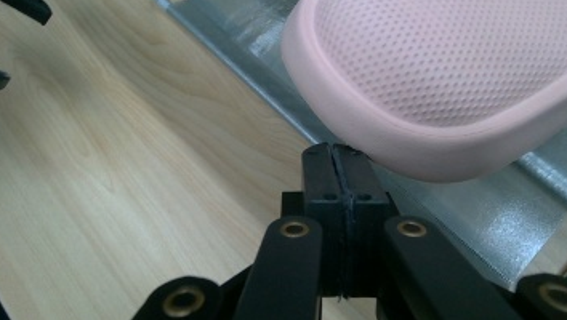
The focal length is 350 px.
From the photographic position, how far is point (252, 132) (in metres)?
0.335

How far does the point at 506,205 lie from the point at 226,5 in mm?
342

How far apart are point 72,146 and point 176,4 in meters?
0.187

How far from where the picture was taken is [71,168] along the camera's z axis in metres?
0.344

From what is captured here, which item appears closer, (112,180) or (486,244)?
(486,244)

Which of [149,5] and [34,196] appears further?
[149,5]

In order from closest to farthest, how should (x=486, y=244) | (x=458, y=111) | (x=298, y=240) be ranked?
1. (x=298, y=240)
2. (x=458, y=111)
3. (x=486, y=244)

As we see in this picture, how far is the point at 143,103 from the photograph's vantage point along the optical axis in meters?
0.357

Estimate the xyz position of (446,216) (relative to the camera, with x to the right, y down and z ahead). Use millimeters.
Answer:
(139, 48, 291)

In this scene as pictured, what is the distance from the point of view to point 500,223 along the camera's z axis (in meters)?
0.285

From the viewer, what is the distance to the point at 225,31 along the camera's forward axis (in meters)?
0.371

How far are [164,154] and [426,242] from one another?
306 millimetres

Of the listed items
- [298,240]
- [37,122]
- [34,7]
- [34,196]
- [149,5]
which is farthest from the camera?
[149,5]

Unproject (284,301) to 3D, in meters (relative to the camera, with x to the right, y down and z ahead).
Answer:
(0.000, 0.021, 0.053)

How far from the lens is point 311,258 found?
0.063 metres

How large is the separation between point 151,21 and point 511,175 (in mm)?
395

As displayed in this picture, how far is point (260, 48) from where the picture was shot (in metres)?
0.360

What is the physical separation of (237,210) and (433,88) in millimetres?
244

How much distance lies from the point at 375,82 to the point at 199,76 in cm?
29.2

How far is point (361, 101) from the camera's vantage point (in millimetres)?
95

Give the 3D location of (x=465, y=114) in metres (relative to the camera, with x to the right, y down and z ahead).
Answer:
(0.050, -0.013, 0.092)

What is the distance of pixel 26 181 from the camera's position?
345 millimetres

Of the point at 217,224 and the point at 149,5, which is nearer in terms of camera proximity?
the point at 217,224
